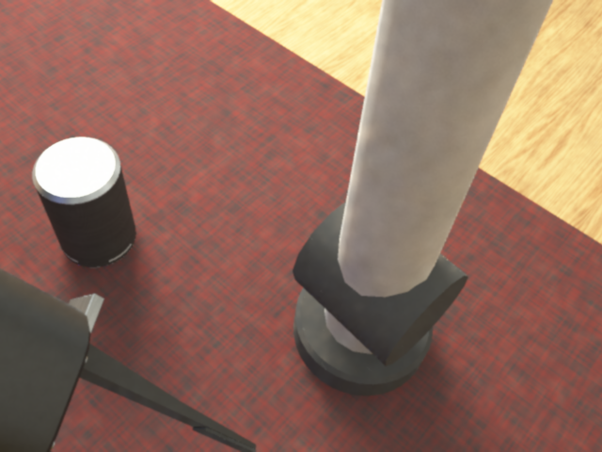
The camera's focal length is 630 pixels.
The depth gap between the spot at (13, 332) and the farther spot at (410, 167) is 10.5 cm.
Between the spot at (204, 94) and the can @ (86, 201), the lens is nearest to the can @ (86, 201).
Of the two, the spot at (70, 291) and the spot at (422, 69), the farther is the spot at (70, 291).
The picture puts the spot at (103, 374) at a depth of 27.4 cm.
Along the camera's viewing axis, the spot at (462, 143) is 31.4 cm out.
